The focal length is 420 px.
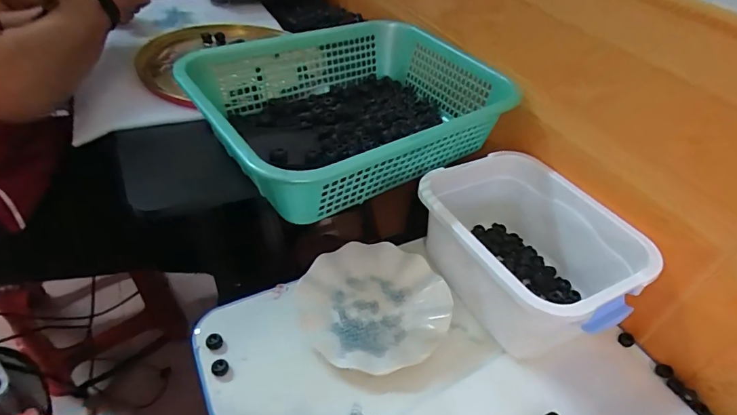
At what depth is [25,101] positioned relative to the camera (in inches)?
22.47

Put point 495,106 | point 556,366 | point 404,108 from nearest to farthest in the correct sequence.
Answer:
point 556,366, point 495,106, point 404,108

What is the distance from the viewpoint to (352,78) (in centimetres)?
73.1

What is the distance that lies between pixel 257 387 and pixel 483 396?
0.792 feet

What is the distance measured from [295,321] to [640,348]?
432 mm

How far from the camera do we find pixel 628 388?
47.2 centimetres

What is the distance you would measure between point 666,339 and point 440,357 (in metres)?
0.28

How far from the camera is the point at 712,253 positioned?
0.42 metres

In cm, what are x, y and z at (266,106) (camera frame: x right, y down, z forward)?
(-15.1, -15.1, 64.5)

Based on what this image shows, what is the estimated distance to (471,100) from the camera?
654mm

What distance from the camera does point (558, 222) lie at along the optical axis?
1.838ft

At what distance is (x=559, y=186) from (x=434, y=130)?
18.7cm

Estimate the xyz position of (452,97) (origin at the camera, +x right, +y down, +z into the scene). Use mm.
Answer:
(132, -172, 670)

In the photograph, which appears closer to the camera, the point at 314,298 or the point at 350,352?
the point at 350,352

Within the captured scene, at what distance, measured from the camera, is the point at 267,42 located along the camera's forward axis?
61.5 cm

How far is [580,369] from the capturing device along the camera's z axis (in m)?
0.48

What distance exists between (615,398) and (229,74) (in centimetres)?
64.6

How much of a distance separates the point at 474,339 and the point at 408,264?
128mm

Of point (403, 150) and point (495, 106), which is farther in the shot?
point (495, 106)

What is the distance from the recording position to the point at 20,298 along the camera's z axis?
0.87 metres

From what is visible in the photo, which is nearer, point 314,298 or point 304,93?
point 314,298

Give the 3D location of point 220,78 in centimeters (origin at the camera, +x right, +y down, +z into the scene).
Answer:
(-21.0, -18.2, 62.0)

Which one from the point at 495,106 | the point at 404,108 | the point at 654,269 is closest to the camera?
the point at 654,269
